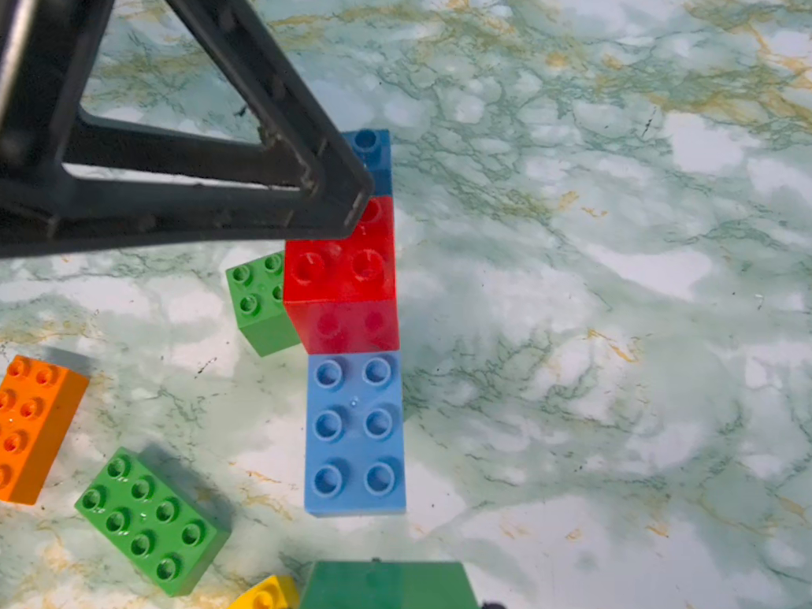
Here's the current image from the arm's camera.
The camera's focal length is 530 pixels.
**What depth would a depth sensor at the camera report for the green square brick @ x=256, y=277? Roughly is fine.**
The green square brick @ x=256, y=277 sits about 0.25 m away.

**Whats the length of the green end brick @ x=167, y=536
Roughly is fine.**
Probably 0.07 m.

**Give me the range from the camera to the green end brick @ x=167, y=536. Roughly is fine.**
0.23 m from the camera.

